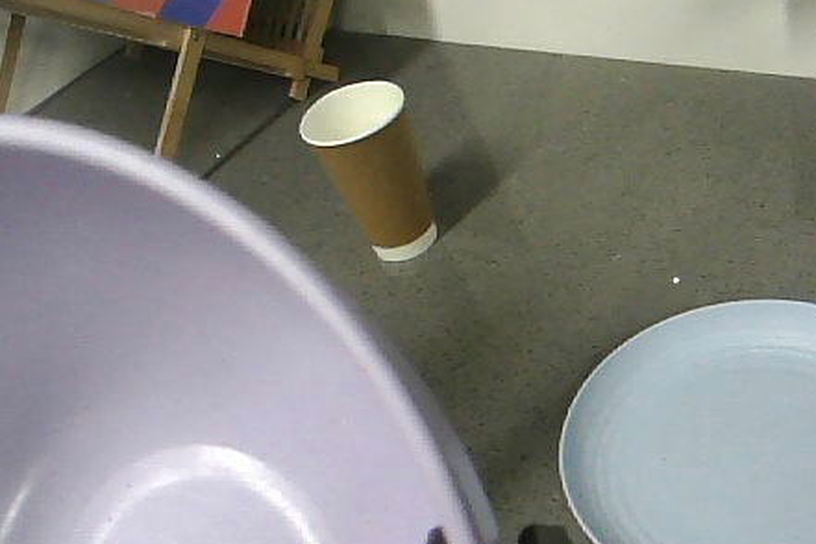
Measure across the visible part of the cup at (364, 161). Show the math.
Actual size ≈ 14.5 cm
Opposite edges: (345, 88), (390, 260)
Apparent size = sqrt((390 - 345)^2 + (260 - 88)^2) = 178 px
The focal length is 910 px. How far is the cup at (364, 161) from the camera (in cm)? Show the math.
Depth = focal length * actual size / apparent size = 910 * 14.5 / 178 = 74.1 cm
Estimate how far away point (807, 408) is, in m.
0.553
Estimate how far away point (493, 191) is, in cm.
82.7
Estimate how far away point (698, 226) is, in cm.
71.6
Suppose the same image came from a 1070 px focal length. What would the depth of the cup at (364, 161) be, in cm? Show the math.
Depth = focal length * actual size / apparent size = 1070 * 14.5 / 178 = 87.2 cm
